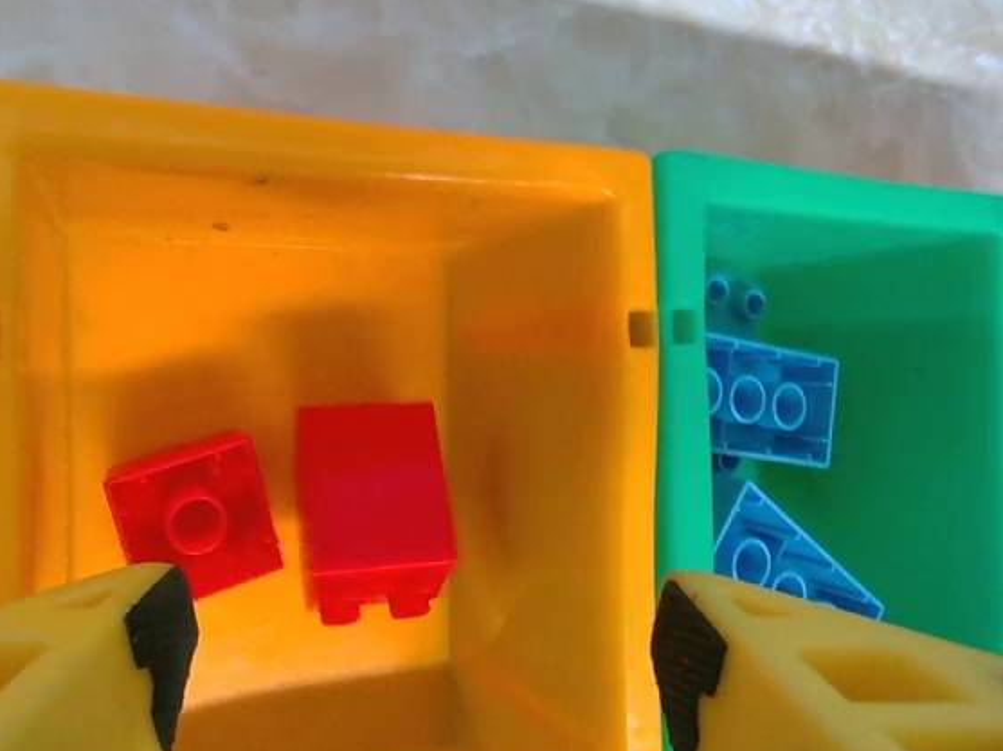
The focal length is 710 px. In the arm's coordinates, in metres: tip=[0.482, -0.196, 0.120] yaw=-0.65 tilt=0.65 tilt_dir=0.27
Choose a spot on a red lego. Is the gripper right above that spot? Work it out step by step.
Red lego: pixel (379, 541)
Going straight down, the gripper lands at: (304, 521)
Error right in the image ≈ 0.014 m
Error up in the image ≈ -0.004 m
Image right, in the arm's axes = (cos(yaw), sin(yaw)) = (cos(-0.65), sin(-0.65)) = (0.796, -0.605)
Image up, in the arm's axes = (-sin(yaw), cos(yaw)) = (0.605, 0.796)
Move = error right × image right + error up × image up = 0.014 × (0.796, -0.605) + (-0.004) × (0.605, 0.796) = (0.009, -0.012) m
New position = tip + move = (0.482, -0.196) + (0.009, -0.012) = (0.491, -0.208) m
Length of the move = √(0.009² + (-0.012)²) = 0.015 m
Lined up (within 0.02 m)? 0.015 < 0.02, so yes
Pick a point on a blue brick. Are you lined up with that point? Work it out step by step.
Blue brick: pixel (771, 393)
Going straight down, the gripper lands at: (304, 521)
Error right in the image ≈ 0.131 m
Error up in the image ≈ 0.026 m
Image right, in the arm's axes = (cos(yaw), sin(yaw)) = (cos(-0.65), sin(-0.65)) = (0.796, -0.605)
Image up, in the arm's axes = (-sin(yaw), cos(yaw)) = (0.605, 0.796)
Move = error right × image right + error up × image up = 0.131 × (0.796, -0.605) + 0.026 × (0.605, 0.796) = (0.120, -0.059) m
New position = tip + move = (0.482, -0.196) + (0.120, -0.059) = (0.602, -0.255) m
Length of the move = √(0.120² + (-0.059)²) = 0.134 m
Lined up (within 0.02 m)? 0.134 ≥ 0.02, so no
